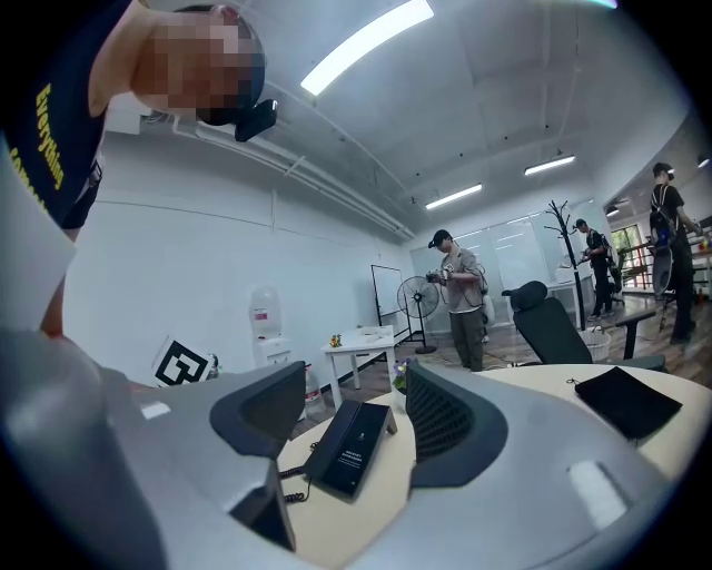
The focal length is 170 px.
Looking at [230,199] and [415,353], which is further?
[415,353]

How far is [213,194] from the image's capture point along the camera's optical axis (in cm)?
139.0

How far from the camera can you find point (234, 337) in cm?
136.0

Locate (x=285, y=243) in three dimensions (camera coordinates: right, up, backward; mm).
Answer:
(-882, 488, -2022)

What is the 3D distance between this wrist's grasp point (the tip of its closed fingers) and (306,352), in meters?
2.068

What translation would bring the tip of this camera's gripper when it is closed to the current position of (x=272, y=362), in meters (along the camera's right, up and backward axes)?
(-0.724, -0.662, -1.211)

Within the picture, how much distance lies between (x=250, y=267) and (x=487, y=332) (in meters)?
4.434

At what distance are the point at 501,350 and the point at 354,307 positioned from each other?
244.8 cm

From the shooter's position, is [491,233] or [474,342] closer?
[474,342]

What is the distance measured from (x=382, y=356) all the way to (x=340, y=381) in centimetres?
110.9

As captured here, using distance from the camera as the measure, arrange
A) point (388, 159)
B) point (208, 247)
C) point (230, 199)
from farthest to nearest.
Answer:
point (388, 159), point (230, 199), point (208, 247)

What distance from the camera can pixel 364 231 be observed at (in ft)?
11.605

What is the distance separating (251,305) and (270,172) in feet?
6.201

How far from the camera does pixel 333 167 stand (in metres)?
2.803

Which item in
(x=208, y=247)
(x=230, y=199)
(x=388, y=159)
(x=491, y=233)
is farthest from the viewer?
(x=491, y=233)

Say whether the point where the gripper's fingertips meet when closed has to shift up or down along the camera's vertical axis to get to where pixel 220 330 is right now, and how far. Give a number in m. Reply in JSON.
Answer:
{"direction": "down", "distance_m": 0.396}

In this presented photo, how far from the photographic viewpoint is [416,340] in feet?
11.836

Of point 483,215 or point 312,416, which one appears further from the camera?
point 483,215

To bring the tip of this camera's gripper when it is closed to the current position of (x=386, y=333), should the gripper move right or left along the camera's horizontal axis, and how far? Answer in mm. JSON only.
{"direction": "right", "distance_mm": 316}

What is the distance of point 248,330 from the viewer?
1.484 m

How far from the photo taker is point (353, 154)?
266.9 centimetres

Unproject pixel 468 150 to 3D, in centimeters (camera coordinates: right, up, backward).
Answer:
(241.8, 277.2, -261.5)

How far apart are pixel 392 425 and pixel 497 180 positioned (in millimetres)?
5468

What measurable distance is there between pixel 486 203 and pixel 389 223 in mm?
2715

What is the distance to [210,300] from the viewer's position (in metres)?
1.271

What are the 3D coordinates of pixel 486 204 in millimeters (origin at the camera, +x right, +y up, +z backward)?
(3393, 1990, -3449)

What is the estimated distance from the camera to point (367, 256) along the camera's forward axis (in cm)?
341.2
